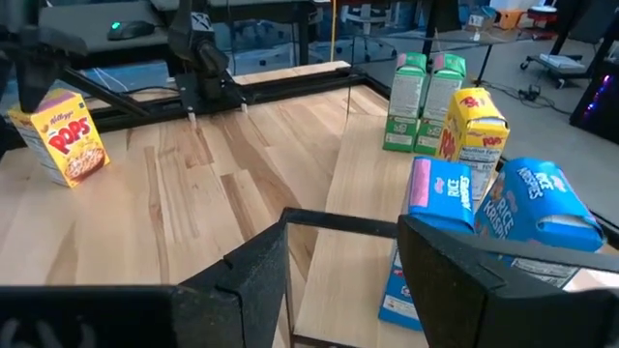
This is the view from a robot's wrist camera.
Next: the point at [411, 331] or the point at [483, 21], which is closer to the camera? the point at [411, 331]
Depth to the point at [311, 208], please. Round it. roughly 0.44 meters
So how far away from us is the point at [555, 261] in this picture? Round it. roughly 0.15 meters
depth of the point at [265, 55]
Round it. roughly 3.49 meters
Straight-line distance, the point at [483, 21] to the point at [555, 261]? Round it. roughly 5.91 meters
